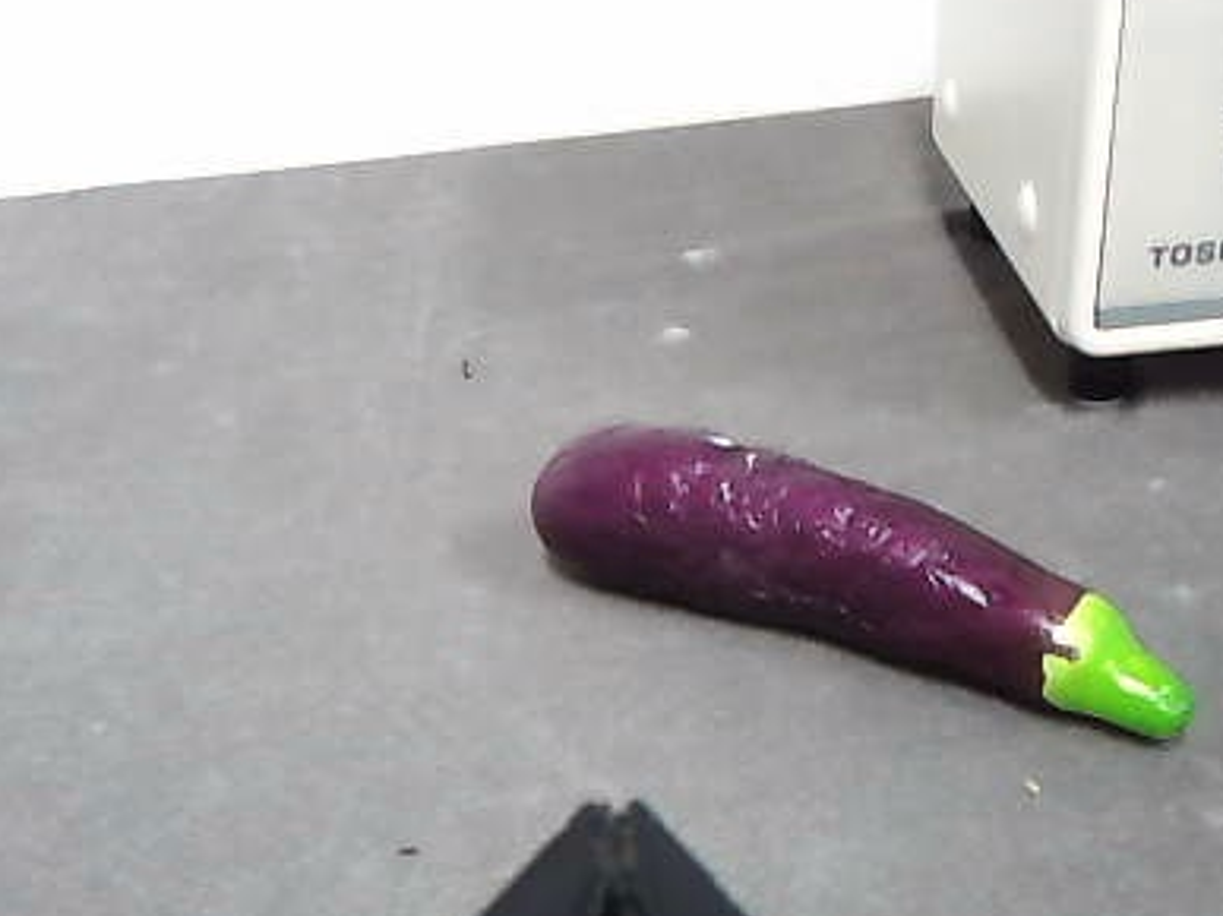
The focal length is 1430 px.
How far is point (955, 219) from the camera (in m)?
0.588
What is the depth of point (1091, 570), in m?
0.369
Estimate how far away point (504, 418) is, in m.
0.479
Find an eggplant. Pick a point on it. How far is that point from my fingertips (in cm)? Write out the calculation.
Where the fingertips would meet: pixel (623, 906), depth ≈ 12.3 cm
Eggplant: pixel (718, 525), depth ≈ 34.9 cm
Forward = object depth - fingertip depth = 34.9 - 12.3 = 22.6 cm
Right of the fingertips ≈ 2.5 cm
Down from the fingertips ≈ -3.8 cm
Straight-line distance = sqrt(forward^2 + right^2 + down^2) = sqrt(22.6^2 + 2.5^2 + (-3.8)^2) = 23.1 cm
